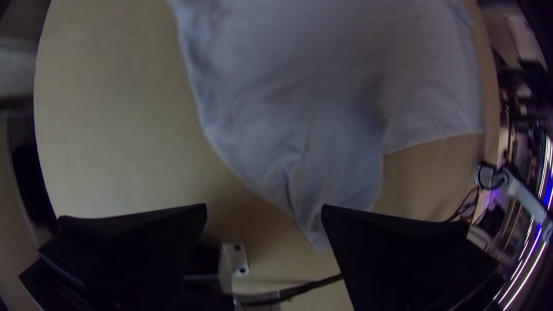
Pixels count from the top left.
Quick one: depth of the surface at [243, 28]?
Answer:
17.1 centimetres.
Can you estimate how far the surface at [113, 210] is from the surface at [429, 160]?
Answer:
46.0 centimetres.
For the log: distance between the surface at [347, 187] and the surface at [430, 168]?
Answer:
18.1 centimetres.
I'd like the distance from the camera to the surface at [430, 168].
Answer:
24.5 centimetres.
